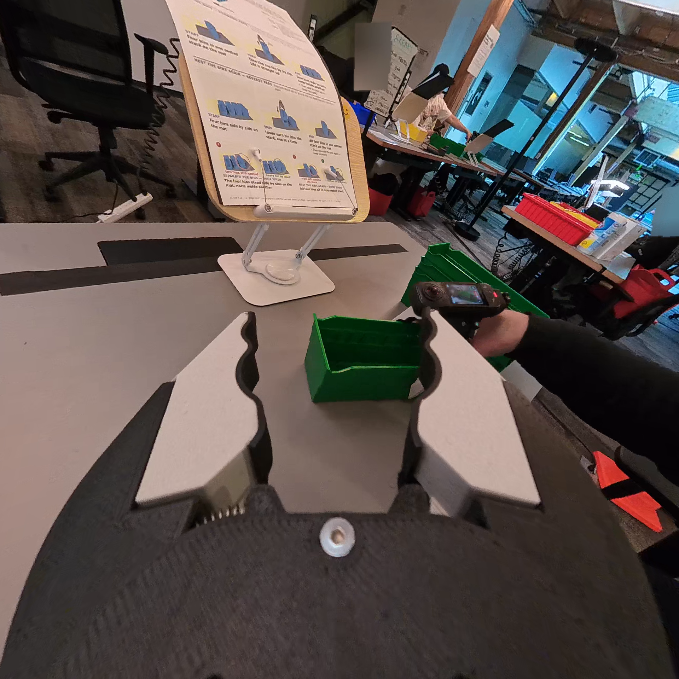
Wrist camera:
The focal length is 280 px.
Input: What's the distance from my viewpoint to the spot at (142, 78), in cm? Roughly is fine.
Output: 327
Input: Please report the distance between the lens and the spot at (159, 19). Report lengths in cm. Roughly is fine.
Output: 298
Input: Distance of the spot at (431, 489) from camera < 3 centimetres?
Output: no
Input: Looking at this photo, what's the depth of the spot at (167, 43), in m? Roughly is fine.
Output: 3.17
